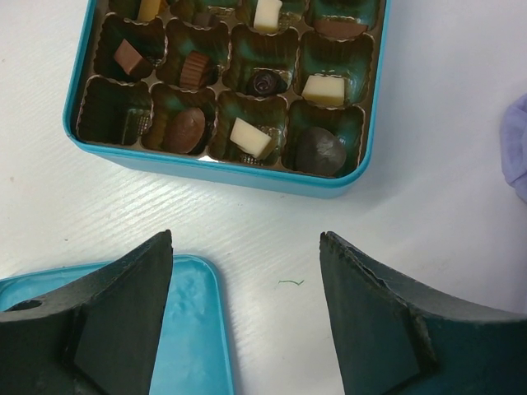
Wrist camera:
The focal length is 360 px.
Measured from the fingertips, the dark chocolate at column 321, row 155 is 10.0 cm away.
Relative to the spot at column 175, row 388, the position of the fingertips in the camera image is higher.
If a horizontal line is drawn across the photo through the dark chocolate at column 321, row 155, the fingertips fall below it.
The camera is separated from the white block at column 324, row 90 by 22.2 cm.
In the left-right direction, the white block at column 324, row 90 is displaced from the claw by 4.9 cm right.
